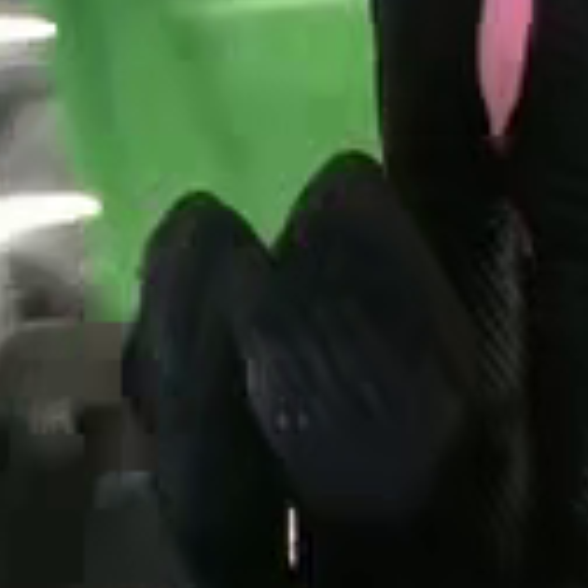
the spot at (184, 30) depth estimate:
48in
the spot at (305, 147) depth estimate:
48in
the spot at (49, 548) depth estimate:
90in
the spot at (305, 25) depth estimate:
46in
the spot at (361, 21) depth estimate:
45in
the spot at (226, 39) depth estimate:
47in
